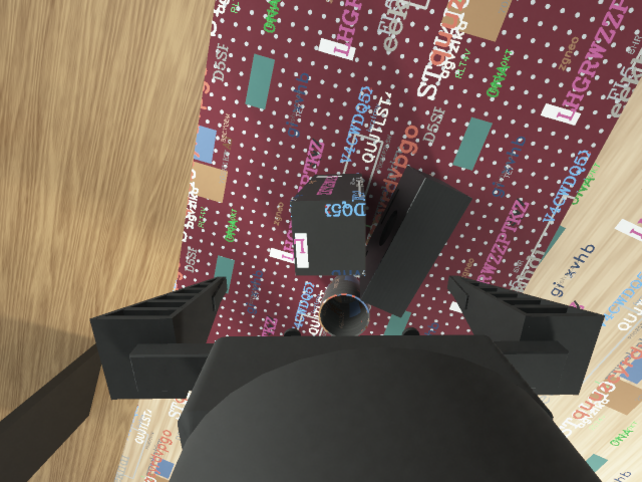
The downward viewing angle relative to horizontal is 71 degrees.
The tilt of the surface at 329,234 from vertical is 90 degrees.
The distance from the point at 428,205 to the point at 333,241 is 82 mm.
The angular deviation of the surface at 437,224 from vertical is 90 degrees.
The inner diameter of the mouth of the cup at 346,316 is 45 mm.
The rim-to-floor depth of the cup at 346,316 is 56 mm.
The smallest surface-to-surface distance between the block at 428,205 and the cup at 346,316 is 12 mm.
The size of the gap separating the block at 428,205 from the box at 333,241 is 15 mm.
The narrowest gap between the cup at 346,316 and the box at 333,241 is 51 mm.
